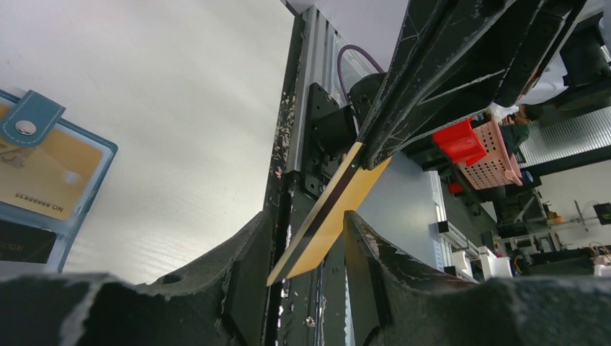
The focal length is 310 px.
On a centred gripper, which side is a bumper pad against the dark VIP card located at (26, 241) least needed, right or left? right
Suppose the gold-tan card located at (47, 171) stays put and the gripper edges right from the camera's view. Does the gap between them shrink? no
